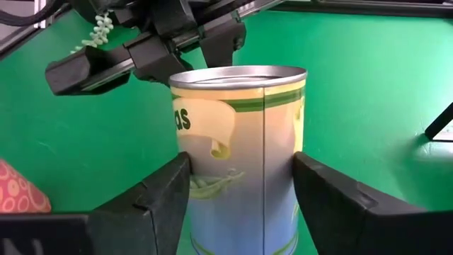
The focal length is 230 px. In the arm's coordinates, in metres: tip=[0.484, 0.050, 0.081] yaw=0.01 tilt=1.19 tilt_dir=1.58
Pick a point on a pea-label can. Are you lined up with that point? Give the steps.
Pea-label can: at (241, 156)
Spot straight below the gripper: (247, 165)
Error right in the image ≈ -0.004 m
Error up in the image ≈ -0.011 m (measured in the arm's xy plane; from this camera angle, the point appears above the landing spot)
Image right, in the arm's axes = (cos(yaw), sin(yaw)) = (cos(0.01), sin(0.01)) = (1.000, 0.010)
Image up, in the arm's axes = (-sin(yaw), cos(yaw)) = (-0.010, 1.000)
Move = error right × image right + error up × image up = -0.004 × (1.000, 0.010) + (-0.011) × (-0.010, 1.000) = (-0.004, -0.011) m
Target = tip + move = (0.484, 0.050) + (-0.004, -0.011) = (0.480, 0.039) m
Distance to move = √((-0.004)² + (-0.011)²) = 0.012 m
Lined up (within 0.02 m)? 0.012 < 0.02, so yes
